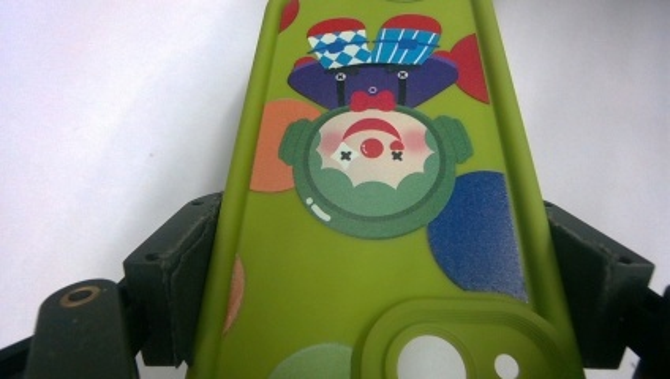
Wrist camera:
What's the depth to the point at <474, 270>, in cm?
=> approximately 6.7 cm
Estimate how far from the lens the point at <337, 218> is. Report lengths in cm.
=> approximately 7.4 cm
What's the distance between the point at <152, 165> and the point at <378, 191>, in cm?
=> approximately 13.2 cm
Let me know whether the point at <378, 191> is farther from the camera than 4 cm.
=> yes
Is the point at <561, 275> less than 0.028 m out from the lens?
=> no
